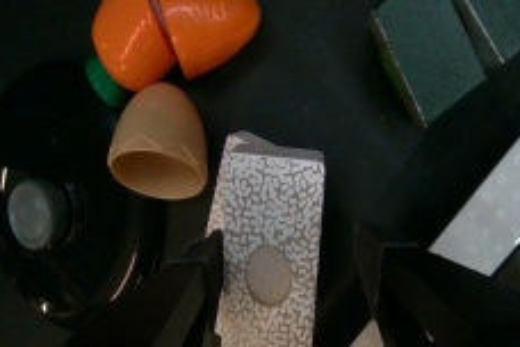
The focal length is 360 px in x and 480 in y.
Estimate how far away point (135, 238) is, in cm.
17.7
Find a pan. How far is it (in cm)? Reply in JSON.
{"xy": [44, 211], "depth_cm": 17.2}
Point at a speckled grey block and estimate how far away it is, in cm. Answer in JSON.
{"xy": [265, 256], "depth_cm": 14.0}
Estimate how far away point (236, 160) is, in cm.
13.8
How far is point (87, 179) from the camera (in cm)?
17.7
